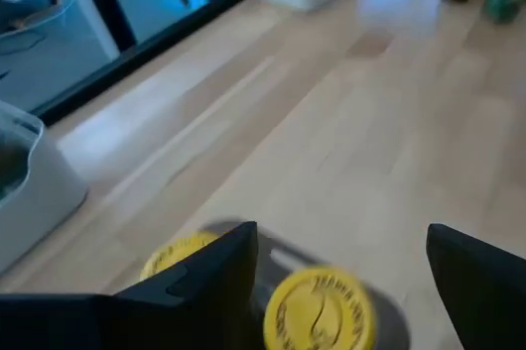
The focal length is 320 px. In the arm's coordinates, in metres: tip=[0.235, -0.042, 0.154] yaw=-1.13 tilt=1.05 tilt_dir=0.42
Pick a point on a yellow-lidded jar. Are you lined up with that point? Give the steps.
Yellow-lidded jar: pixel (319, 322)
Going straight down, the gripper lands at: (325, 295)
Gap right in the picture ≈ -0.002 m
Gap up in the picture ≈ -0.012 m
Picture right, in the arm's axes = (cos(yaw), sin(yaw)) = (cos(-1.13), sin(-1.13)) = (0.427, -0.904)
Picture up, in the arm's axes = (-sin(yaw), cos(yaw)) = (0.904, 0.427)
Move = gap right · picture right + gap up · picture up = -0.002 · (0.427, -0.904) + (-0.012) · (0.904, 0.427) = (-0.012, -0.003) m
Target = tip + move = (0.235, -0.042) + (-0.012, -0.003) = (0.223, -0.045) m
Length of the move = √((-0.012)² + (-0.003)²) = 0.012 m
Lined up (within 0.02 m)? 0.012 < 0.02, so yes
